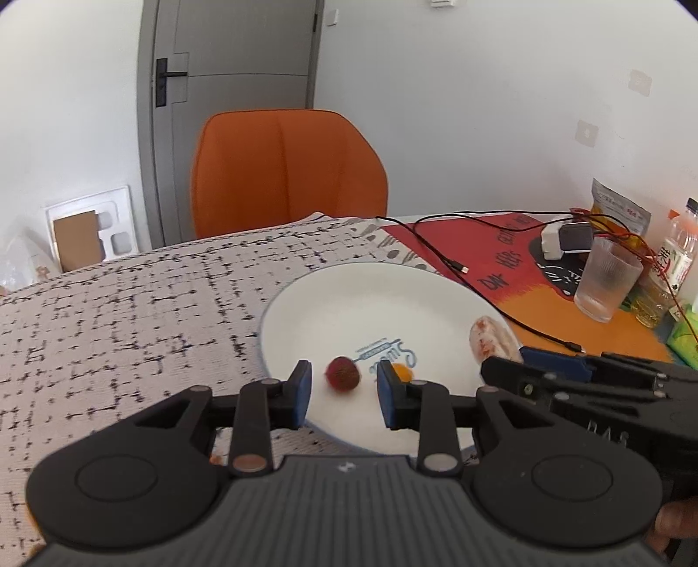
how far away is the point at (x=434, y=280) from the camera in this shot
31cm.
Q: distance between the point at (x=159, y=313) and the point at (x=508, y=247)?
54cm.
What's the z-distance of the point at (x=539, y=387) from the camera?
14cm.
Need to know the nearer one: the point at (x=487, y=214) or the point at (x=508, y=247).
The point at (x=508, y=247).
